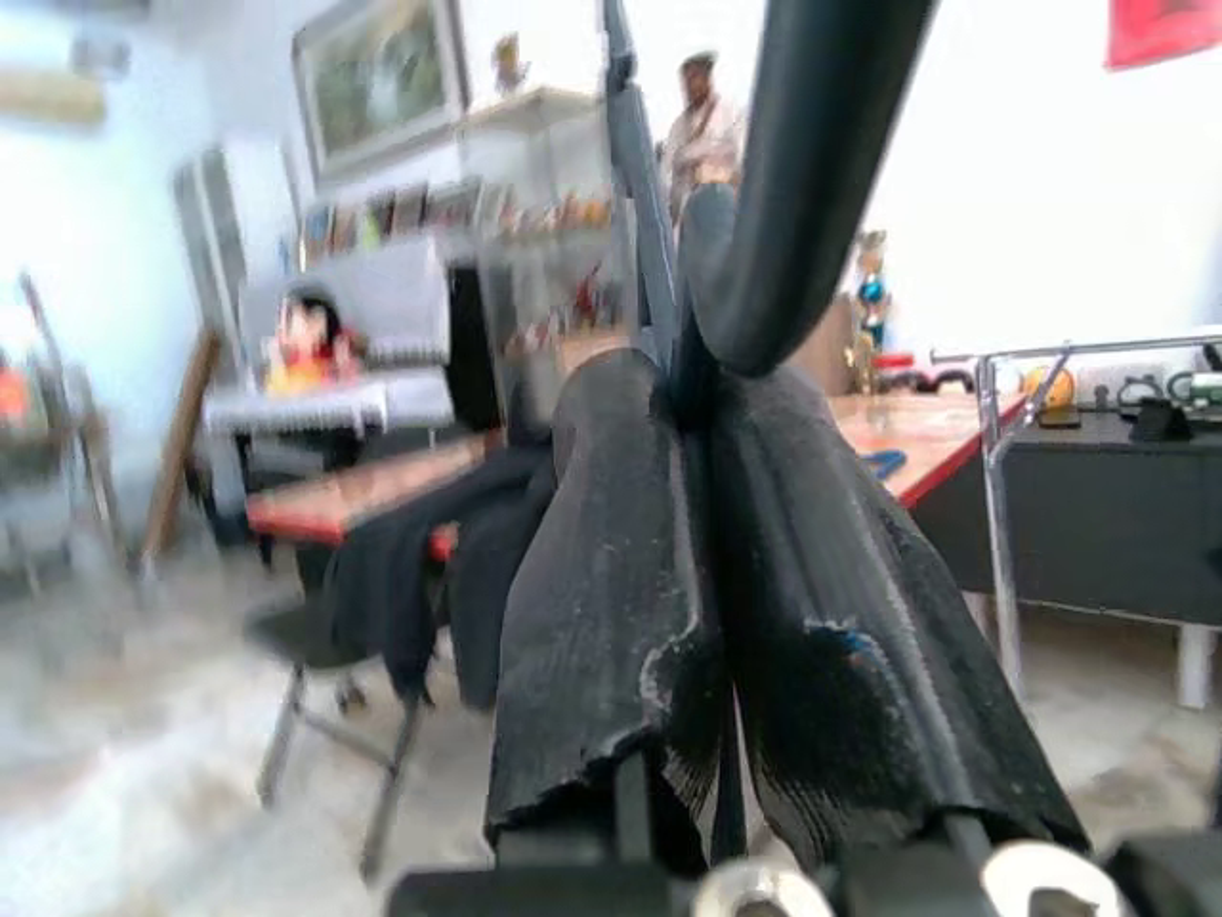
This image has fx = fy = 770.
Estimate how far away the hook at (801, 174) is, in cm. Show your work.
True size ≈ 1.0 cm
Edges: (745, 155), (868, 198)
Size in pixels = sqrt((868 - 745)^2 + (198 - 155)^2) = 130 px
Distance = focal length * true size / size in pixels = 770 * 1.0 / 130 = 5.9 cm
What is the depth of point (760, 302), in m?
0.068
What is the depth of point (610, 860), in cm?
6.0
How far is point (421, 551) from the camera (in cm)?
86.7
